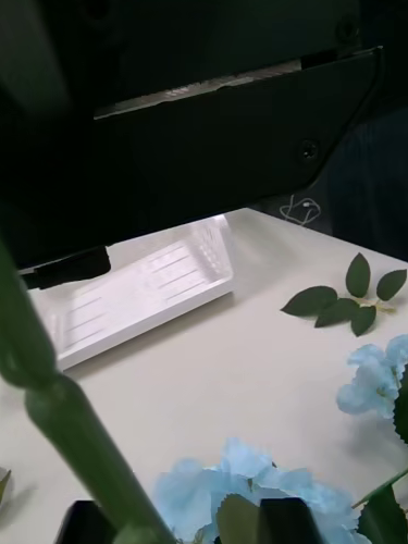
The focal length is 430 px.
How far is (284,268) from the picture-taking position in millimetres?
661

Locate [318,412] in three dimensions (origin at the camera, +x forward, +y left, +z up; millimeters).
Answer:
(428, -115, -142)

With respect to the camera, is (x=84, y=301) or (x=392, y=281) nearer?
(x=392, y=281)

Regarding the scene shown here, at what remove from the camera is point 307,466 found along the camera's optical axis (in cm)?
38.5

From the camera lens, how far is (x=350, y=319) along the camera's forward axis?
0.519 meters

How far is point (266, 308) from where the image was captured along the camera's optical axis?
23.48 inches

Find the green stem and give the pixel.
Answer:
[54, 406]

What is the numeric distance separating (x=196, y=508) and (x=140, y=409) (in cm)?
24.5

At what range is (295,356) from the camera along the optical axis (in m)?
0.505

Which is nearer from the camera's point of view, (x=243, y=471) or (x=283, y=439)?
(x=243, y=471)

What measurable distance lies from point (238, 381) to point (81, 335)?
1.017 feet

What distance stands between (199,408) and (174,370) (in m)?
0.081

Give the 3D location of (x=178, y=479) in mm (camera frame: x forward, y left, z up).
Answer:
(291, 17, -146)

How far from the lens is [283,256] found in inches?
27.22

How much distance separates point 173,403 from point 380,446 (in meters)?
0.233

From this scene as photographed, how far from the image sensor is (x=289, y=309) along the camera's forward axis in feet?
1.886

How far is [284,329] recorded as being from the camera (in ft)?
1.802

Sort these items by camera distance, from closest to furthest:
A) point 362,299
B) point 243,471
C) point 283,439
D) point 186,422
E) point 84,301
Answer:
point 243,471, point 283,439, point 186,422, point 362,299, point 84,301
